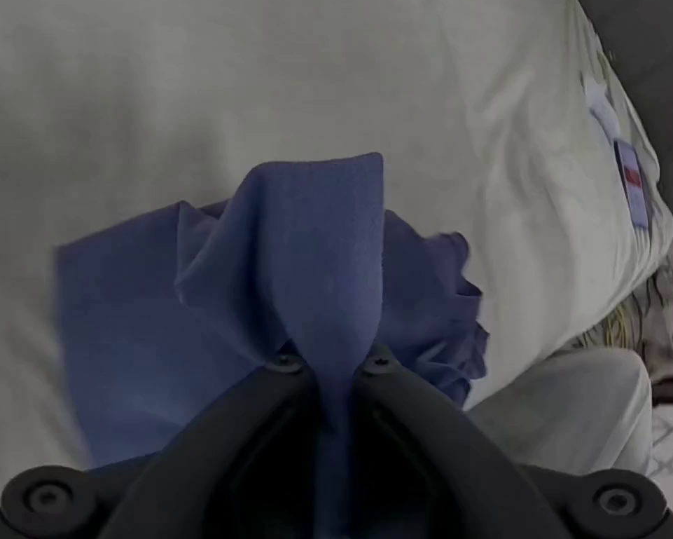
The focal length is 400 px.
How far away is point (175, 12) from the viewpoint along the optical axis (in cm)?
23.8

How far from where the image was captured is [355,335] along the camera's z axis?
10.8cm

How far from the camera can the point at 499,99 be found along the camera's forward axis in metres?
0.421

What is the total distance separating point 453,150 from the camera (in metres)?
0.364

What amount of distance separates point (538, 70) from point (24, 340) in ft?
2.138

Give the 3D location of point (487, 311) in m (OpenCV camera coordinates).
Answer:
(0.140, 0.044, 0.358)

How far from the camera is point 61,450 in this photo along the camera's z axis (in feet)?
0.576

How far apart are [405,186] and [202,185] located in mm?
170

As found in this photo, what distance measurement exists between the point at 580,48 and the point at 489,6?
279mm

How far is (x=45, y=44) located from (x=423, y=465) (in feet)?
0.978

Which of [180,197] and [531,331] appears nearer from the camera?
[180,197]

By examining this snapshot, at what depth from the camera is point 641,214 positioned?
0.587 metres

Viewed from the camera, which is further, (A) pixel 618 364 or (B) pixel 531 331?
(A) pixel 618 364

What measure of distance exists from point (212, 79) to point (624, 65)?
0.830m

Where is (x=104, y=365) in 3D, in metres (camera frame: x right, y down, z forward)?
(-0.107, 0.051, 0.167)

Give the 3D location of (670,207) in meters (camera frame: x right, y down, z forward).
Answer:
(0.661, -0.076, 0.602)

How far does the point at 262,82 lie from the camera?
271 mm

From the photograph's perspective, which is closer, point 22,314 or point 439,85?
point 22,314

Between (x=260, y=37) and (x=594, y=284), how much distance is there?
20.12 inches

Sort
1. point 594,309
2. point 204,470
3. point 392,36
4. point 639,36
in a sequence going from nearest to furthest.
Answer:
point 204,470 < point 392,36 < point 594,309 < point 639,36

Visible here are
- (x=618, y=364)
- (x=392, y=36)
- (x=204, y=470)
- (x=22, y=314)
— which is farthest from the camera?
(x=618, y=364)

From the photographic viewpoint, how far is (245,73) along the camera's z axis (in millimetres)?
264

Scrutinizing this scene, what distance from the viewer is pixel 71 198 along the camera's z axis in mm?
196
